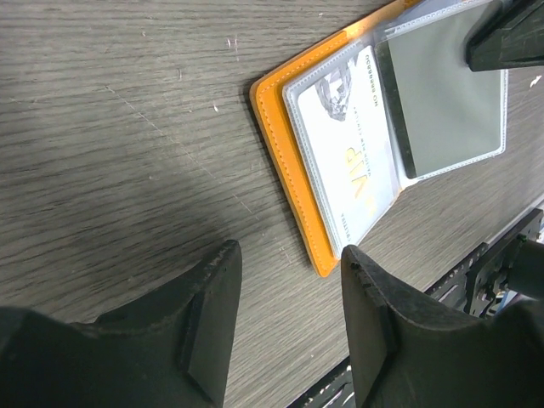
- Is the spot at pixel (237, 58) or the spot at pixel (8, 70) the nearer one?
- the spot at pixel (8, 70)
- Give the depth of the spot at pixel (235, 272) relative to the camera.
- ~13.0 cm
- From where this photo was taken, how far away is the spot at pixel (138, 235)?
- ~12.6 cm
